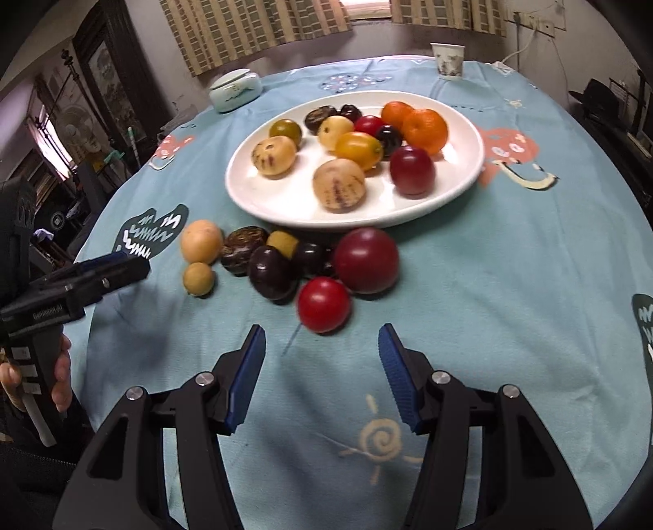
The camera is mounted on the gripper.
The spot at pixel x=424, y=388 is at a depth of 7.2 centimetres.
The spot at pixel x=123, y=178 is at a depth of 158.1 centimetres.
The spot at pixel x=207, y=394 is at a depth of 6.9 centimetres.
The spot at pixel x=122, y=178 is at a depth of 158.6 centimetres.
